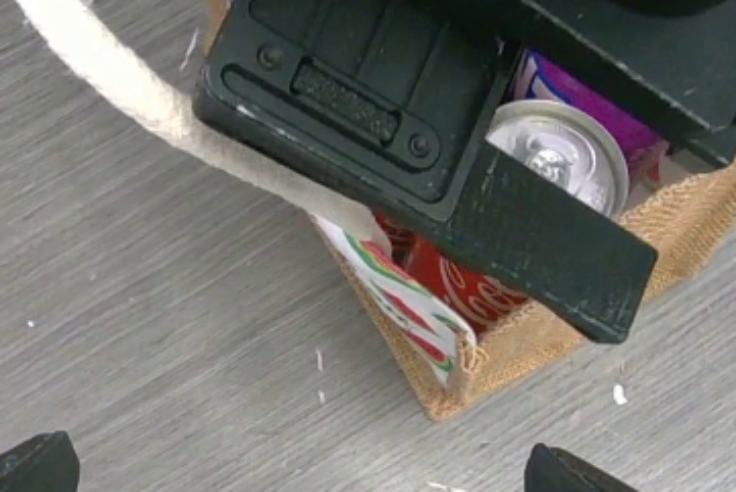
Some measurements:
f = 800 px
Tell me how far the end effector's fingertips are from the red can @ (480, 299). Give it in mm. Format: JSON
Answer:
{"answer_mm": 106}
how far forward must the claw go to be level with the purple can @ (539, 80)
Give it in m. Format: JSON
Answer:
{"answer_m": 0.162}
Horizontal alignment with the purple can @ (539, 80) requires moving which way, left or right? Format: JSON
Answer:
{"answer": "right"}
